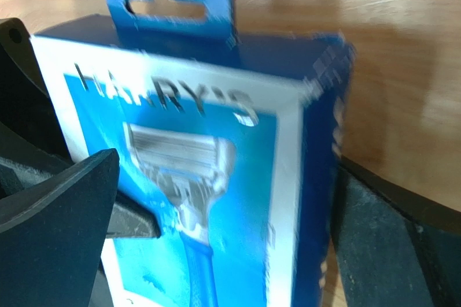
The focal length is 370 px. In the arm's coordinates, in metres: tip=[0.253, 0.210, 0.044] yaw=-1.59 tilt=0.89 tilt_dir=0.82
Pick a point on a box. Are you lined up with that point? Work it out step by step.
Box: at (211, 101)
Where the gripper would land if lowered straight down: (263, 136)
Gap right in the image ≈ 0.018 m (measured parallel to the ground, though from here the point appears left of the landing spot)
Gap up in the image ≈ 0.031 m
Image right, in the arm's axes = (cos(yaw), sin(yaw)) = (cos(-1.59), sin(-1.59)) = (-0.019, -1.000)
Image up, in the arm's axes = (-sin(yaw), cos(yaw)) = (1.000, -0.019)
Move = gap right × image right + gap up × image up = 0.018 × (-0.019, -1.000) + 0.031 × (1.000, -0.019) = (0.031, -0.019) m
Target = tip + move = (0.253, 0.210) + (0.031, -0.019) = (0.284, 0.191) m
Distance to move = √(0.031² + (-0.019)²) = 0.036 m
Lined up (within 0.02 m)? 0.036 ≥ 0.02, so no
